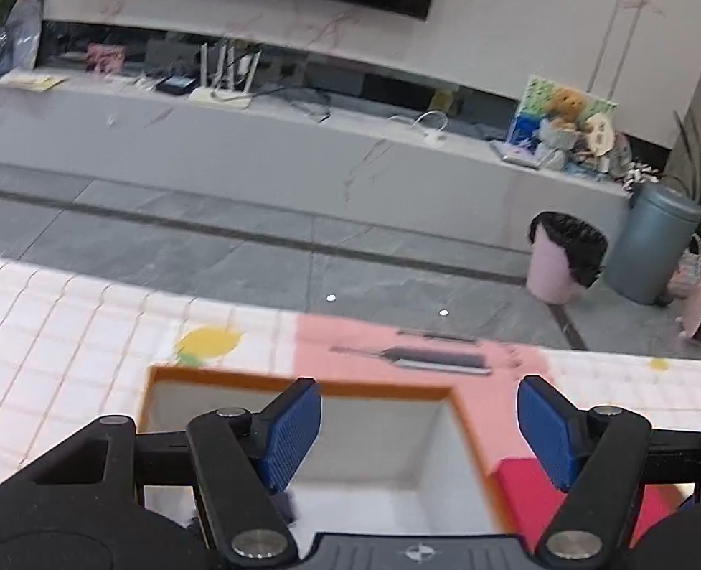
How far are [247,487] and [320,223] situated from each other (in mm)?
1630

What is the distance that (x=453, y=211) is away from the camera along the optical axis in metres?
1.736

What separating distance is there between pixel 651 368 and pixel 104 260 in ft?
4.083

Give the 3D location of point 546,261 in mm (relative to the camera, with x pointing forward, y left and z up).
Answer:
(1500, -572, 66)

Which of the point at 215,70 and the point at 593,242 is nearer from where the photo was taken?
the point at 593,242

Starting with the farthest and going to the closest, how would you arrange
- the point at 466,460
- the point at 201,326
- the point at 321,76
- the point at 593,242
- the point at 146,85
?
the point at 321,76 > the point at 146,85 > the point at 593,242 > the point at 201,326 > the point at 466,460

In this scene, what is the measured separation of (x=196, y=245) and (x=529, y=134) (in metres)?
1.215

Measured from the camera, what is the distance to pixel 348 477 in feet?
1.334

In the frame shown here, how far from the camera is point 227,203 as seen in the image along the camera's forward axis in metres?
1.676

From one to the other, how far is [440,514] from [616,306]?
59.51 inches

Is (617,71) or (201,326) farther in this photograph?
(617,71)

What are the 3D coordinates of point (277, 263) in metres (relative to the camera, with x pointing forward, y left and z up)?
(1.454, 0.200, 0.056)

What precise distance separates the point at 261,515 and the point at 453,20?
1847mm

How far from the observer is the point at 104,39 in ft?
5.357

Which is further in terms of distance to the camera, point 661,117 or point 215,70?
point 661,117

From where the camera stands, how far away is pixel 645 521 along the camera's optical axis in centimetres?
27.9

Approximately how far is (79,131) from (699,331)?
2.118 m

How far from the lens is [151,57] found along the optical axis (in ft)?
5.482

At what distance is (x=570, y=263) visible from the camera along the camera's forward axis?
1443 millimetres

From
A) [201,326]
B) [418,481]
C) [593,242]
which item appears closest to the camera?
[418,481]

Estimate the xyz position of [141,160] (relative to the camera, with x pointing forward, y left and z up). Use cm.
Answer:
(161.1, 68.3, 39.0)

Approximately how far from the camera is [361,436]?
1.249ft

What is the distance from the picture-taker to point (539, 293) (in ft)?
5.125
